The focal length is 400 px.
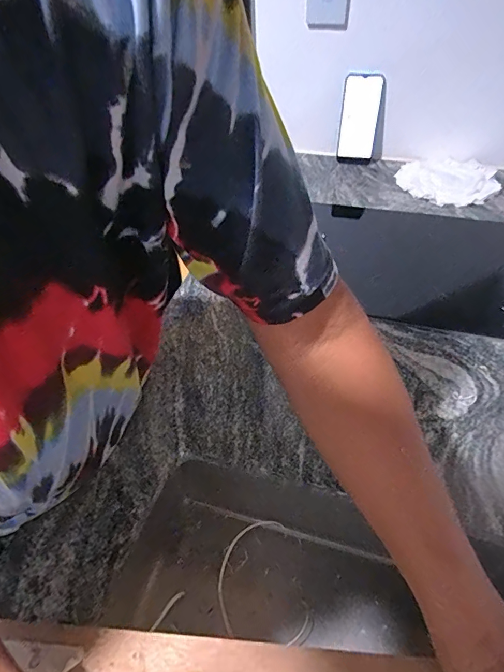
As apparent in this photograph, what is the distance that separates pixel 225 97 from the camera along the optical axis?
0.626ft

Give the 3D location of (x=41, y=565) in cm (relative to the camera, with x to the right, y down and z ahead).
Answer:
(-17.8, 19.4, 33.4)

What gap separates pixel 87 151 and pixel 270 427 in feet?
1.028

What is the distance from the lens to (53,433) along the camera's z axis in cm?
28.8

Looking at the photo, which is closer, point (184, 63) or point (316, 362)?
point (184, 63)

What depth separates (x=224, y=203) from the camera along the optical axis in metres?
0.215

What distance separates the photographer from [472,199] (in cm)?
70.9

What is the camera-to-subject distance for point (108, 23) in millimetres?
156

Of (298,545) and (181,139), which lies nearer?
(181,139)

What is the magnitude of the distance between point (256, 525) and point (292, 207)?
46.7 centimetres

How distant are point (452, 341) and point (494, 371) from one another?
56mm

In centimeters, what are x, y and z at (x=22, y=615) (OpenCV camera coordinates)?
(-17.9, 21.8, 30.9)

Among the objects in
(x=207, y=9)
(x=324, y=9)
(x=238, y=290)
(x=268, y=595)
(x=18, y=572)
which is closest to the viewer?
(x=207, y=9)

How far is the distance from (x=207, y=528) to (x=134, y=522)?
230 millimetres

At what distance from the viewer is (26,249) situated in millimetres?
205

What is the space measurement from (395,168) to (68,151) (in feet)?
2.599

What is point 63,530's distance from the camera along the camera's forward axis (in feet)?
1.160

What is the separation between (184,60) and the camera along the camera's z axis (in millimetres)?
176

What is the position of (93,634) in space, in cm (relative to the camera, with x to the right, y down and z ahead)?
(-11.7, 22.1, 29.2)

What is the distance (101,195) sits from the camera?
0.689 ft

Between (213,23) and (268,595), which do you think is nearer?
(213,23)

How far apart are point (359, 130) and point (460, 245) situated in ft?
1.080

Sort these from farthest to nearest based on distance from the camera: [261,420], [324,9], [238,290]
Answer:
1. [324,9]
2. [261,420]
3. [238,290]
